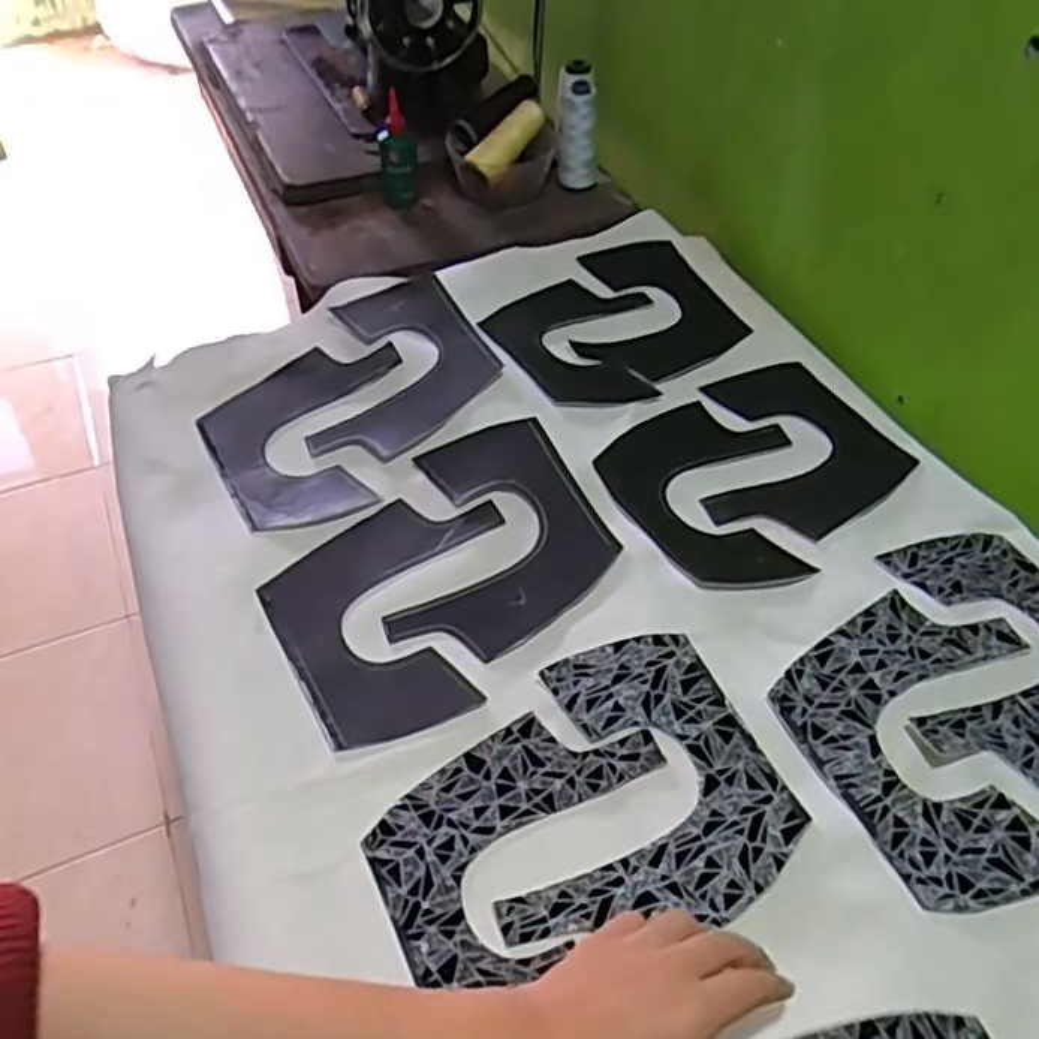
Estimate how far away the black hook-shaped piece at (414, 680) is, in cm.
63.9
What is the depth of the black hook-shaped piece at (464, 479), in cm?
66.6
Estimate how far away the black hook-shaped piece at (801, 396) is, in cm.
73.6
